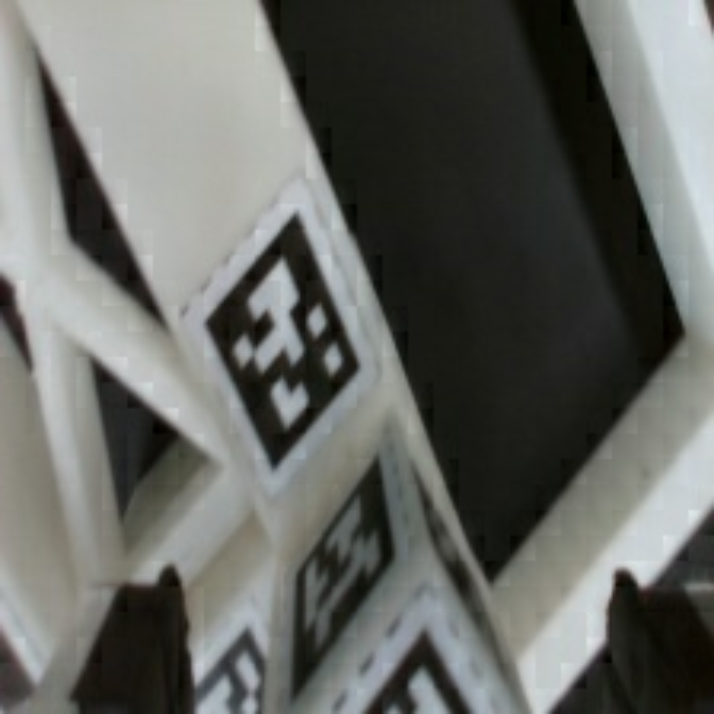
(1) farther from camera: the spot at (524, 511) or the spot at (406, 180)?
Solution: the spot at (524, 511)
(2) Which is nearer to us in this shot, the spot at (451, 65) or the spot at (635, 384)?
Solution: the spot at (451, 65)
(3) dist the spot at (470, 451) to the spot at (451, 65)?
Solution: 9 centimeters
(4) Out of the spot at (256, 221) and the spot at (470, 451), which one is the farther away?
Solution: the spot at (470, 451)
